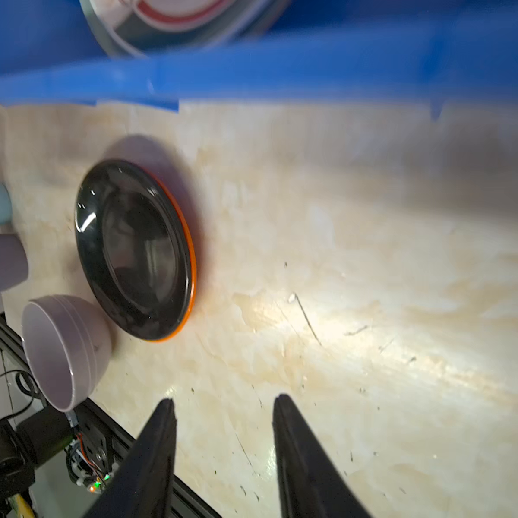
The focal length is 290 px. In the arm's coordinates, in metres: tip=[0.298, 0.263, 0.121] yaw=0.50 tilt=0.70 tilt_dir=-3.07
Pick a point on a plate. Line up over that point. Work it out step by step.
Plate: pixel (136, 251)
Spot straight below the gripper: (328, 306)
Error right in the picture ≈ -0.174 m
Error up in the picture ≈ 0.012 m
Picture right, in the arm's axes = (cos(yaw), sin(yaw)) = (cos(0.50), sin(0.50)) = (0.878, 0.479)
Picture up, in the arm's axes = (-sin(yaw), cos(yaw)) = (-0.479, 0.878)
Move = error right × picture right + error up × picture up = -0.174 × (0.878, 0.479) + 0.012 × (-0.479, 0.878) = (-0.159, -0.073) m
New position = tip + move = (0.298, 0.263) + (-0.159, -0.073) = (0.139, 0.190) m
Length of the move = √((-0.159)² + (-0.073)²) = 0.175 m
Lined up before moving (within 0.02 m)? 0.175 ≥ 0.02, so no
